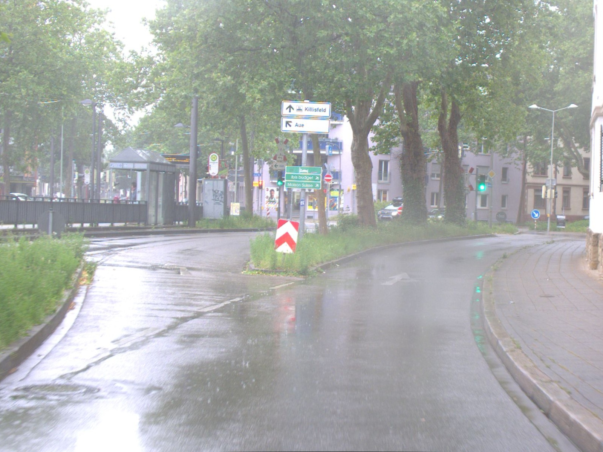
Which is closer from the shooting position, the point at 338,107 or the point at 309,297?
the point at 309,297

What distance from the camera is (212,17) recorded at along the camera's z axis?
1700 inches

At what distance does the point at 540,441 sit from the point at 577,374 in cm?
272

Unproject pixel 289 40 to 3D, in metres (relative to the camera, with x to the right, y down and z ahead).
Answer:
(-0.33, -5.05, 35.47)

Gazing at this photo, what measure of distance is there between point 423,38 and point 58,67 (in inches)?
1816

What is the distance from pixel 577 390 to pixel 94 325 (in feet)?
22.4

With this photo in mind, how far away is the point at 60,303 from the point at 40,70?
6432 cm

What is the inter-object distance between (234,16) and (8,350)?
27.4m

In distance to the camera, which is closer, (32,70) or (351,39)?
(351,39)

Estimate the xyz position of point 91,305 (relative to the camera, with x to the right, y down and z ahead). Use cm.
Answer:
(-292, 110, 1802)

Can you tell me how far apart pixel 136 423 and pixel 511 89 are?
6017 cm

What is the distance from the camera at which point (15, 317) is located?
12.7 meters

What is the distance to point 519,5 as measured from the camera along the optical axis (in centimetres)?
5380

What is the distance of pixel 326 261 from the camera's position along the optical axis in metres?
32.1

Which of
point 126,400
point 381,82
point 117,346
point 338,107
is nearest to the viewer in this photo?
point 126,400

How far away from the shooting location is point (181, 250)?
3567 centimetres

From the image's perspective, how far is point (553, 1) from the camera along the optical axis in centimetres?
5824

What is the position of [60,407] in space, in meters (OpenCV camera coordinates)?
(-1.78, 1.33, 9.58)

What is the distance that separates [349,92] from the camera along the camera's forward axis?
40822mm

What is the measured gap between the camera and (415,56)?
4040 centimetres

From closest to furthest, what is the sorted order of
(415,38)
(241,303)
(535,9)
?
(241,303), (415,38), (535,9)

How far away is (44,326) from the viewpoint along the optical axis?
1369 cm

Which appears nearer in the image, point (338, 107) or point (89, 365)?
point (89, 365)
